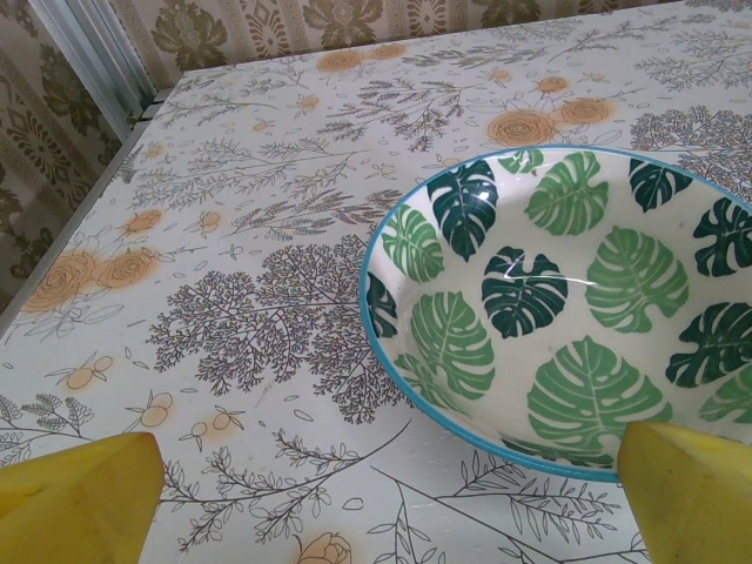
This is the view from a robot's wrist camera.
**Question:** Would the green-patterned dish seen at [557, 293] remain out ahead of the end effector after it moves 60 mm forward? True or false?
**Answer:** True

**Question:** Gripper aimed at the green-patterned dish seen at [557, 293], within 39 mm? True or false?
**Answer:** False

